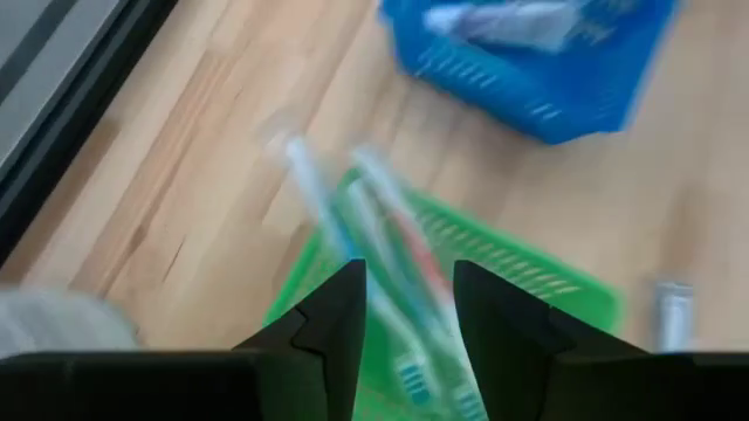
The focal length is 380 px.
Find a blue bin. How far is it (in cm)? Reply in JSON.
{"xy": [570, 110], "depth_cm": 21.1}
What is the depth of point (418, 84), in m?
0.267
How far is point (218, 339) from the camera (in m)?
0.224
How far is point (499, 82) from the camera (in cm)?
22.1
